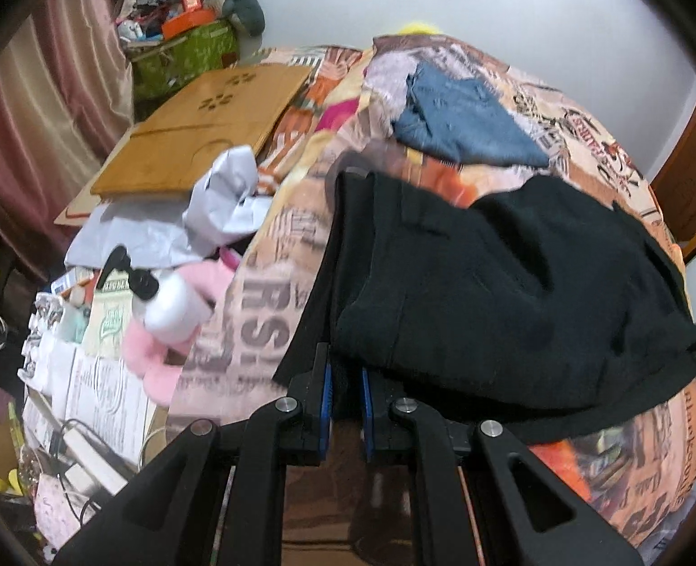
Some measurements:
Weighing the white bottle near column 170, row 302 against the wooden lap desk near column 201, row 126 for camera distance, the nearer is the white bottle.
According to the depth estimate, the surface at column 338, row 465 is 11.9 cm from the camera.
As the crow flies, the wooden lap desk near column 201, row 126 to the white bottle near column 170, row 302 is 35.5 cm.
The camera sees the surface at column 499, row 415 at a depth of 11.8 cm.
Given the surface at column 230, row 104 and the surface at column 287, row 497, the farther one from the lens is the surface at column 230, row 104.
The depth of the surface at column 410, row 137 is 32.0 cm.
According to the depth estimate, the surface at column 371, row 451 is 6.6 cm from the camera.
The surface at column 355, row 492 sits 10.7 cm from the camera.
